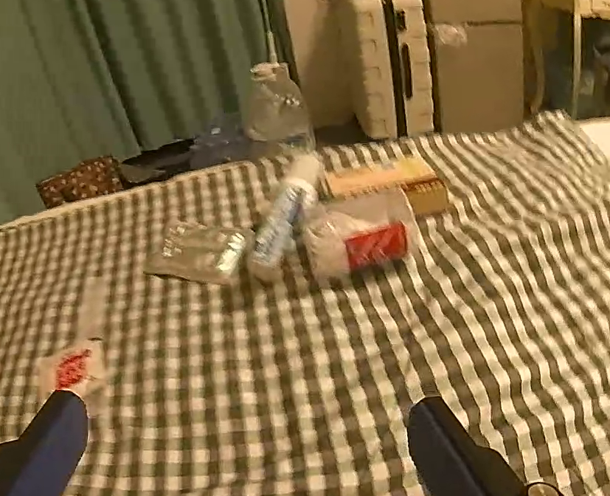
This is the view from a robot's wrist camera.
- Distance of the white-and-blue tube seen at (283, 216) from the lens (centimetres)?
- 35.1 cm
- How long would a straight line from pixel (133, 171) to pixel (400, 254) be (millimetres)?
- 1761 mm
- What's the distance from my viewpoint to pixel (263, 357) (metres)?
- 0.323 m
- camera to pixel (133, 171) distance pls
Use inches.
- 73.8 in
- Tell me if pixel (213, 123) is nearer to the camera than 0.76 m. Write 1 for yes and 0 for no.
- 0
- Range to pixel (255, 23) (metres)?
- 1.828 m
